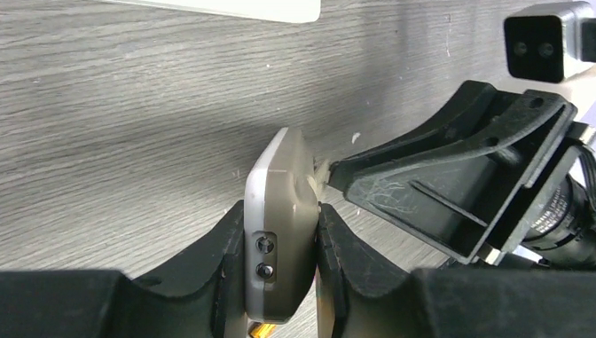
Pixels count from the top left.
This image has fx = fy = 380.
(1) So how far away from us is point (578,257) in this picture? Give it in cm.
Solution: 25.7 cm.
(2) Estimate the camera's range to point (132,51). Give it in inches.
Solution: Estimated at 6.4 in.
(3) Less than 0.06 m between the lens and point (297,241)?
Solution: no
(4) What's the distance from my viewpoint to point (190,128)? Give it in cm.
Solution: Roughly 19.0 cm.
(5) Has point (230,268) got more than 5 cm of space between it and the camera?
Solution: yes
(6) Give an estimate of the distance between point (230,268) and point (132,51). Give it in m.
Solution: Best guess: 0.116 m.
